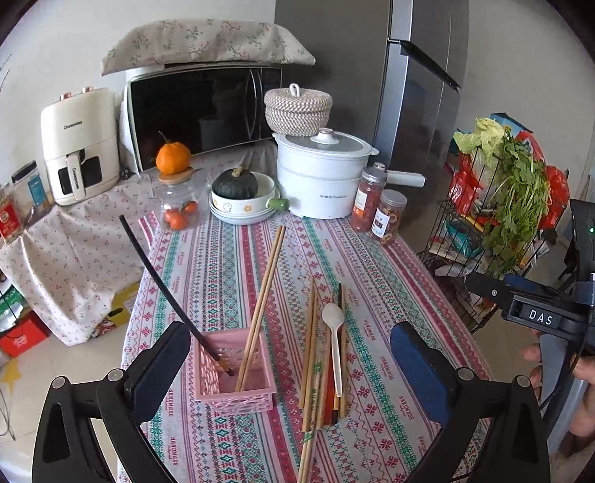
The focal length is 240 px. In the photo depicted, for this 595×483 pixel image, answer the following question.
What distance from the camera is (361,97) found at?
0.661 meters

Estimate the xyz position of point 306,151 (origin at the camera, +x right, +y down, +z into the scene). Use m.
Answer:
(0.019, -0.190, 0.479)

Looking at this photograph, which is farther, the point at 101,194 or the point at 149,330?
the point at 101,194

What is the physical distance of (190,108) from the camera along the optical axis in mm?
512

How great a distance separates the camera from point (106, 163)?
0.465 metres

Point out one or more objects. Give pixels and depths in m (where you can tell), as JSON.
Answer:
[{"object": "orange", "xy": [174, 159], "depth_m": 0.446}, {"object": "patterned tablecloth", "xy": [377, 280], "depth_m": 0.451}, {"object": "white pot", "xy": [323, 175], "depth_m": 0.506}, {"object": "white spoon", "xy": [334, 339], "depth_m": 0.334}, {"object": "pink basket", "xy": [237, 376]}, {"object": "green squash", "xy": [241, 194], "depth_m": 0.514}]

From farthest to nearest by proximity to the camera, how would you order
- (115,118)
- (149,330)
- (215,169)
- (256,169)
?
(256,169), (215,169), (115,118), (149,330)

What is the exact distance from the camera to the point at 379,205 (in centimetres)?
49.8

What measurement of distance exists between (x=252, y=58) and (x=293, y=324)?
67.0cm

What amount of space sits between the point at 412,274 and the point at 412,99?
566 millimetres

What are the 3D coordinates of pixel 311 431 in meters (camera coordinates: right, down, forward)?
(0.019, 0.231, 0.224)

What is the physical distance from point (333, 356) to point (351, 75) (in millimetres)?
800

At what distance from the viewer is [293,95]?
530mm

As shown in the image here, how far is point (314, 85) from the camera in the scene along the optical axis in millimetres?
764

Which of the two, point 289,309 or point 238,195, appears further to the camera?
point 238,195

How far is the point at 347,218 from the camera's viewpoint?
616 millimetres

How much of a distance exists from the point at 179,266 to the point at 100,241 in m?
0.350

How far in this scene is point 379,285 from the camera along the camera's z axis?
0.441m
